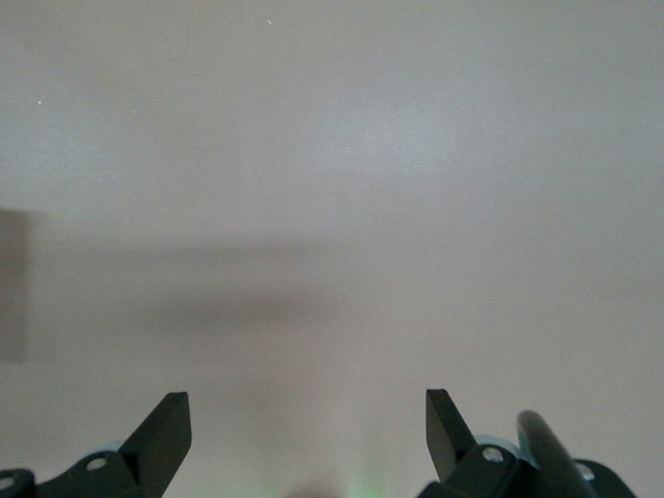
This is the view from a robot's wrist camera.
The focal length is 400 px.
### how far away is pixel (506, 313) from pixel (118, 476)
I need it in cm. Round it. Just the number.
65

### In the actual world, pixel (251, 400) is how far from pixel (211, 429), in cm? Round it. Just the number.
9

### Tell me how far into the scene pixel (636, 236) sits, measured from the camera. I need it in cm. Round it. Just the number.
63

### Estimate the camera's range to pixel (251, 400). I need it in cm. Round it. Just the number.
68

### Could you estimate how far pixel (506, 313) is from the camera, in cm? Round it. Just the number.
66

